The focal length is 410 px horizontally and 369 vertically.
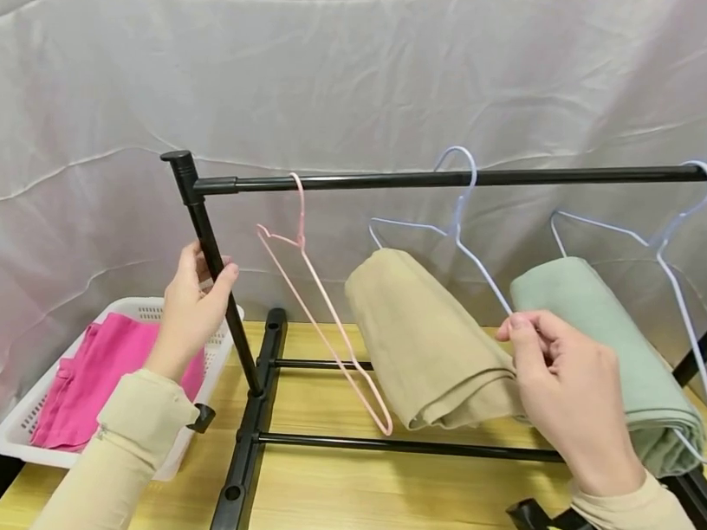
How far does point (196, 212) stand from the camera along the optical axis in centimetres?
43.1

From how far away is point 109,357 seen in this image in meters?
0.63

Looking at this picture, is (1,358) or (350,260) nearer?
(1,358)

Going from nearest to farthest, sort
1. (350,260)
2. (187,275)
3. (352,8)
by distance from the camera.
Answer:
1. (187,275)
2. (352,8)
3. (350,260)

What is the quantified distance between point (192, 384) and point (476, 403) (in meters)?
0.47

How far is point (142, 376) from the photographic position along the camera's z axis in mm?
359

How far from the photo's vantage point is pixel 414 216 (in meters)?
0.69

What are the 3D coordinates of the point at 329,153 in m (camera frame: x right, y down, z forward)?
(-0.036, -0.178, 0.603)

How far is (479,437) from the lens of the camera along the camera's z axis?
63.3 centimetres

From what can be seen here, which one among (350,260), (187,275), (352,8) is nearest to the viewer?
(187,275)

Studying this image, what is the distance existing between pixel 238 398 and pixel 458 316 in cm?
41.3

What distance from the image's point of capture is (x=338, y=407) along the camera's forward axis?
2.246 ft

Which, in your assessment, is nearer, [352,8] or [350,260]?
[352,8]

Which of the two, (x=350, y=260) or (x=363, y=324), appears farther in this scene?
(x=350, y=260)

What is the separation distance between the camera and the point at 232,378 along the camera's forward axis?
732 mm

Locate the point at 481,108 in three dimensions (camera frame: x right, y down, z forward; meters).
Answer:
(0.162, -0.223, 0.572)

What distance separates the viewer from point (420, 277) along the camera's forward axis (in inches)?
21.20

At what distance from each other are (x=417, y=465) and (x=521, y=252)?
402 mm

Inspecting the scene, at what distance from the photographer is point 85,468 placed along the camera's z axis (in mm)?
318

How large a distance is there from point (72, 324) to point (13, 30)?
49.1 centimetres

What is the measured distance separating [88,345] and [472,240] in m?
0.66

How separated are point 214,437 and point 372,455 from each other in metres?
0.24

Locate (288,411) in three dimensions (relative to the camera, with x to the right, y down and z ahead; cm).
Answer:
(-10.6, 26.6, 66.6)
